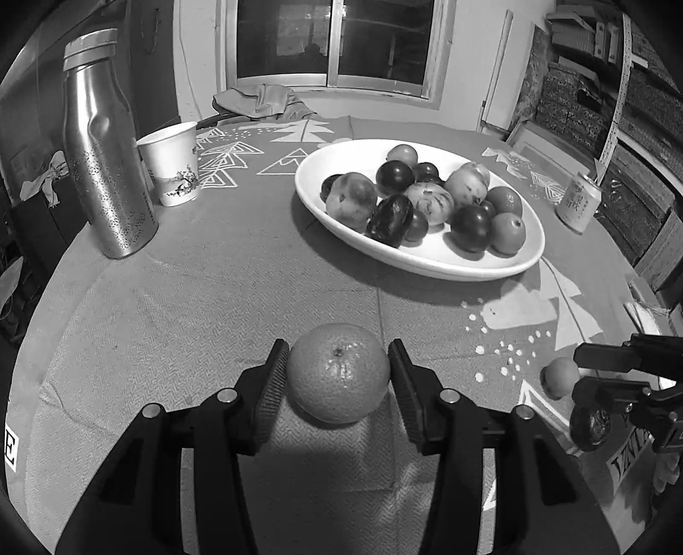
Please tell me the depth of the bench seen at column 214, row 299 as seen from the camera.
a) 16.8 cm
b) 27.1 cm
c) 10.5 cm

a

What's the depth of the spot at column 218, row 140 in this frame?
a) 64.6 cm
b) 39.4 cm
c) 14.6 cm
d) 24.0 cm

b

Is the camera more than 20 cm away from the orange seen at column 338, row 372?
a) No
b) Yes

a

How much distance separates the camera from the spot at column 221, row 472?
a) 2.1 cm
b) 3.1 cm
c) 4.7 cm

c

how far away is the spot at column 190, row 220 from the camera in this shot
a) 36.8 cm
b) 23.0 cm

b

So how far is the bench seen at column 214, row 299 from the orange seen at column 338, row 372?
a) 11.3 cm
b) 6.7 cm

a

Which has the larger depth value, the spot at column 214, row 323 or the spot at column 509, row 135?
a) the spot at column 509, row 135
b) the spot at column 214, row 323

a

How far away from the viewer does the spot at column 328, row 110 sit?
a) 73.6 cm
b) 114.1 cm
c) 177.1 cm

b

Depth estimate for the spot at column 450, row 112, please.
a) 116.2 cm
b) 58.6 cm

a

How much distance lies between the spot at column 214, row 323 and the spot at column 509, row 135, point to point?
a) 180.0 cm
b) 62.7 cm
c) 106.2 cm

a

